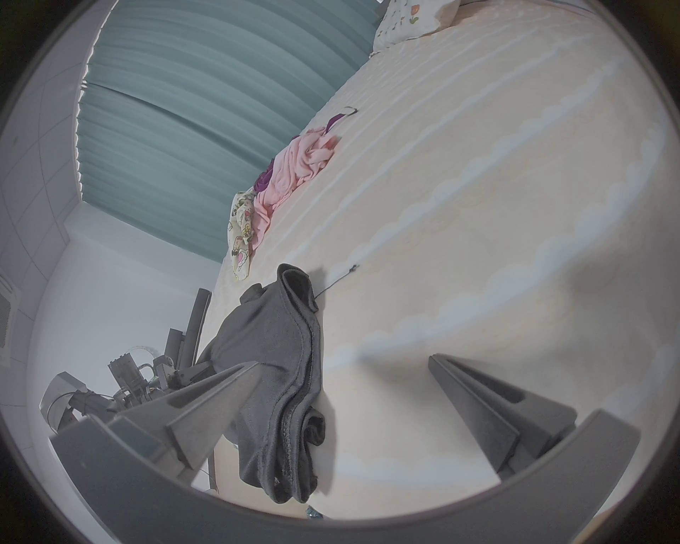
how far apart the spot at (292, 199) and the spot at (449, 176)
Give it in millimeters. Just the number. 349
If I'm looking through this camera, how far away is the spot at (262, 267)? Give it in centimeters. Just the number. 36.0
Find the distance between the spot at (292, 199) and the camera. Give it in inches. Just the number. 15.4
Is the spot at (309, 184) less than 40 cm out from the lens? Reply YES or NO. YES
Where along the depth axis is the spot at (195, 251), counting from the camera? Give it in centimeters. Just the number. 217.8
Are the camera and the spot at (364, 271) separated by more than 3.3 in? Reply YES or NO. YES
